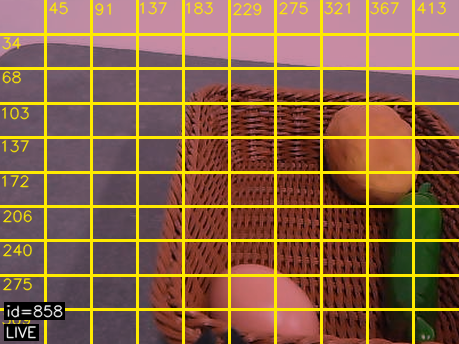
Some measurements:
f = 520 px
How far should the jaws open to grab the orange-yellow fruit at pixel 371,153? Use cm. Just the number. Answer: 6.8
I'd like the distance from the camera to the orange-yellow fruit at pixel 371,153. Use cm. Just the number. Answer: 35.2
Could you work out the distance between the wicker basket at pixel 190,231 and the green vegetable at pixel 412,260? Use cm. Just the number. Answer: 12.7
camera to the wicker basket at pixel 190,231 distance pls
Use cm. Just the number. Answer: 26.2
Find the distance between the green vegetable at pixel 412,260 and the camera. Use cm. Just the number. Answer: 29.1
